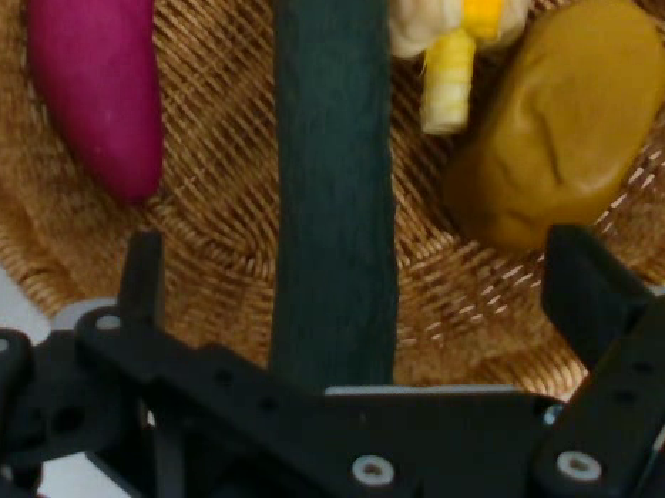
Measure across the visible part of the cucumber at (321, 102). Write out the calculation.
Actual span ≈ 3.4 cm
Opposite edges: (276, 103), (389, 102)
Span in pixels = √((389 - 276)² + (103 - 102)²) = 113 px
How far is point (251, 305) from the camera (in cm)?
31.5
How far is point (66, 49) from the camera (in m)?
0.30
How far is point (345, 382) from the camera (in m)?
0.23
